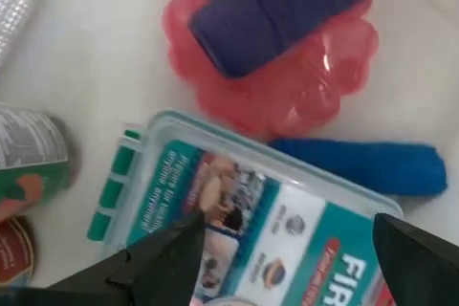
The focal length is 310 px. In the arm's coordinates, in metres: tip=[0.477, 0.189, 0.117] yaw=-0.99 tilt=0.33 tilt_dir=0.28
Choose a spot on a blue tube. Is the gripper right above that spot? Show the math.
Blue tube: pixel (364, 167)
Going straight down, the gripper lands at: (288, 222)
Offset right in the picture ~ 0.055 m
Offset up in the picture ~ 0.021 m
Picture right, in the arm's axes = (cos(yaw), sin(yaw)) = (cos(-0.99), sin(-0.99)) = (0.549, -0.836)
Picture up, in the arm's axes = (-sin(yaw), cos(yaw)) = (0.836, 0.549)
Move = offset right * picture right + offset up * picture up = 0.055 * (0.549, -0.836) + 0.021 * (0.836, 0.549) = (0.048, -0.034) m
New position = tip + move = (0.477, 0.189) + (0.048, -0.034) = (0.525, 0.155) m
Length of the move = sqrt(0.048**2 + (-0.034)**2) = 0.059 m
Lined up (within 0.02 m)? 0.059 >= 0.02, so no
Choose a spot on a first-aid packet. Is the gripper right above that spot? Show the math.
First-aid packet: pixel (254, 253)
Going straight down, the gripper lands at: (288, 222)
Offset right in the picture ~ -0.014 m
Offset up in the picture ~ -0.011 m
Picture right, in the arm's axes = (cos(yaw), sin(yaw)) = (cos(-0.99), sin(-0.99)) = (0.549, -0.836)
Picture up, in the arm's axes = (-sin(yaw), cos(yaw)) = (0.836, 0.549)
Move = offset right * picture right + offset up * picture up = -0.014 * (0.549, -0.836) + (-0.011) * (0.836, 0.549) = (-0.017, 0.006) m
New position = tip + move = (0.477, 0.189) + (-0.017, 0.006) = (0.460, 0.195) m
Length of the move = sqrt((-0.017)**2 + 0.006**2) = 0.018 m
Lined up (within 0.02 m)? 0.018 < 0.02, so yes
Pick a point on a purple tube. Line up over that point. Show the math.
Purple tube: pixel (254, 29)
Going straight down, the gripper lands at: (288, 222)
Offset right in the picture ~ -0.011 m
Offset up in the picture ~ 0.089 m
Picture right, in the arm's axes = (cos(yaw), sin(yaw)) = (cos(-0.99), sin(-0.99)) = (0.549, -0.836)
Picture up, in the arm's axes = (-sin(yaw), cos(yaw)) = (0.836, 0.549)
Move = offset right * picture right + offset up * picture up = -0.011 * (0.549, -0.836) + 0.089 * (0.836, 0.549) = (0.068, 0.058) m
New position = tip + move = (0.477, 0.189) + (0.068, 0.058) = (0.545, 0.247) m
Length of the move = sqrt(0.068**2 + 0.058**2) = 0.089 m
Lined up to begin with (within 0.02 m)? 0.089 >= 0.02, so no
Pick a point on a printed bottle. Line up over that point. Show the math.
Printed bottle: pixel (7, 163)
Going straight down, the gripper lands at: (288, 222)
Offset right in the picture ~ -0.127 m
Offset up in the picture ~ 0.025 m
Picture right, in the arm's axes = (cos(yaw), sin(yaw)) = (cos(-0.99), sin(-0.99)) = (0.549, -0.836)
Picture up, in the arm's axes = (-sin(yaw), cos(yaw)) = (0.836, 0.549)
Move = offset right * picture right + offset up * picture up = -0.127 * (0.549, -0.836) + 0.025 * (0.836, 0.549) = (-0.049, 0.120) m
New position = tip + move = (0.477, 0.189) + (-0.049, 0.120) = (0.428, 0.309) m
Length of the move = sqrt((-0.049)**2 + 0.120**2) = 0.130 m
Lined up to begin with (within 0.02 m)? 0.130 >= 0.02, so no
